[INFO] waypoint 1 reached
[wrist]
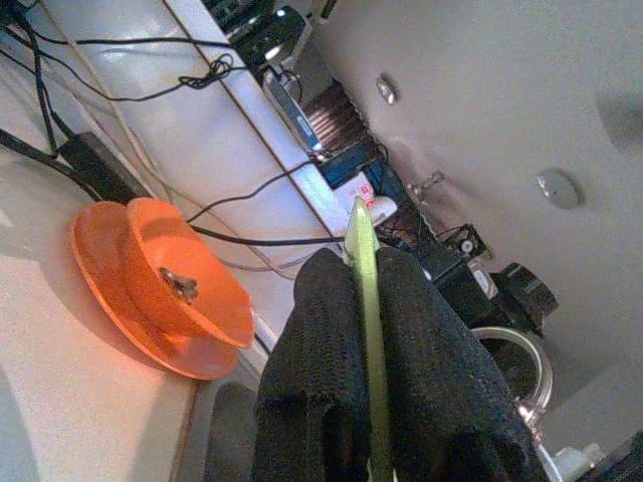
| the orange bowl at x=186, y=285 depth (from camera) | 27.9 centimetres. |
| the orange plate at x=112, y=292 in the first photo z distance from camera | 33.1 centimetres. |
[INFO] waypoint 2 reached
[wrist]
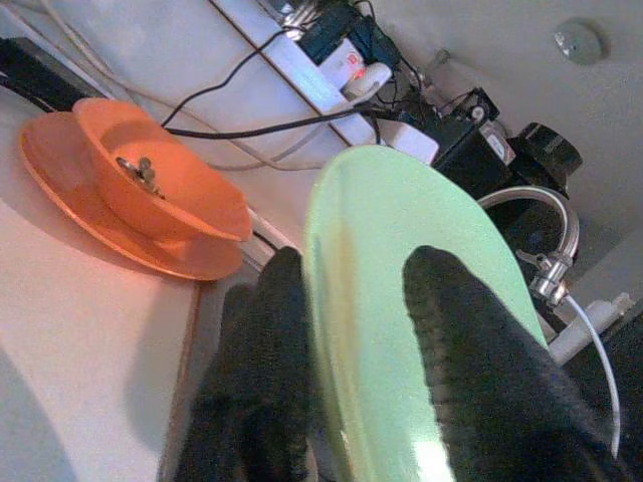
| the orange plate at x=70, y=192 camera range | 30.4 centimetres. |
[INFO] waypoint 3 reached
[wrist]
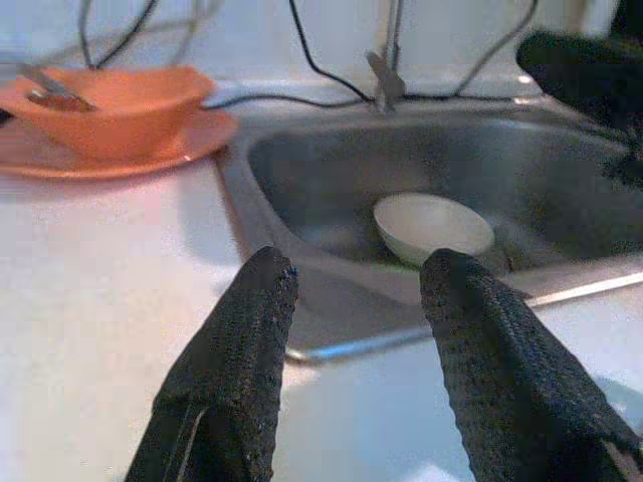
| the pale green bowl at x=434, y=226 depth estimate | 57.8 centimetres. |
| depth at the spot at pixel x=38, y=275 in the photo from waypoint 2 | 23.9 centimetres. |
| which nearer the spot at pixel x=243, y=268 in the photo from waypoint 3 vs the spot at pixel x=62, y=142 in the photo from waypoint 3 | The spot at pixel x=243, y=268 in the photo from waypoint 3. |
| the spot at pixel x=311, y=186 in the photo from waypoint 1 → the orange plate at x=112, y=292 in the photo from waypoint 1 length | 30.2 centimetres. |
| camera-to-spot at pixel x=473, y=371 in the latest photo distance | 7.2 centimetres. |
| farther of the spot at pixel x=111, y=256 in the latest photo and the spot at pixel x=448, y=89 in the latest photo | The spot at pixel x=448, y=89 in the latest photo. |
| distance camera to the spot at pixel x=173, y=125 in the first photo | 52.2 centimetres. |
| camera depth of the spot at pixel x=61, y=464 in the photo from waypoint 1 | 21.2 centimetres. |
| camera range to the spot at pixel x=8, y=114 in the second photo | 33.2 centimetres. |
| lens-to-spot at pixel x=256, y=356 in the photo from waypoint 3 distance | 6.6 centimetres. |
